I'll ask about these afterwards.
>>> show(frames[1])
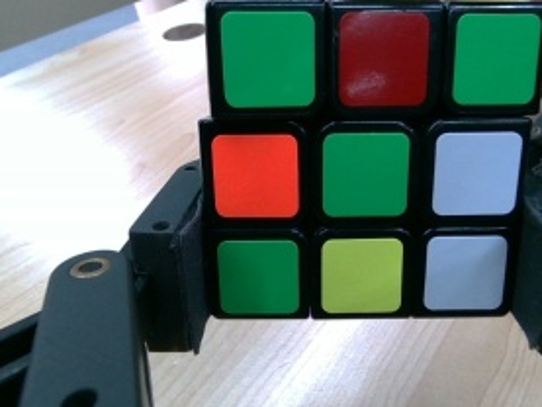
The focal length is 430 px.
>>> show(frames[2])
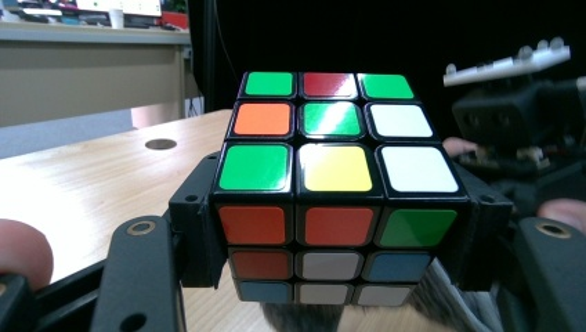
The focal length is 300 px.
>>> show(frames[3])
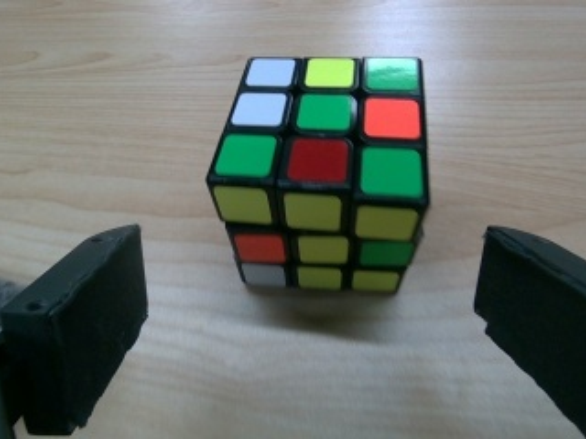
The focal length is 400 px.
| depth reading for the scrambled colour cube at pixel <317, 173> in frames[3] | 11 centimetres |
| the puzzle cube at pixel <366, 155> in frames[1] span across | 6 centimetres |
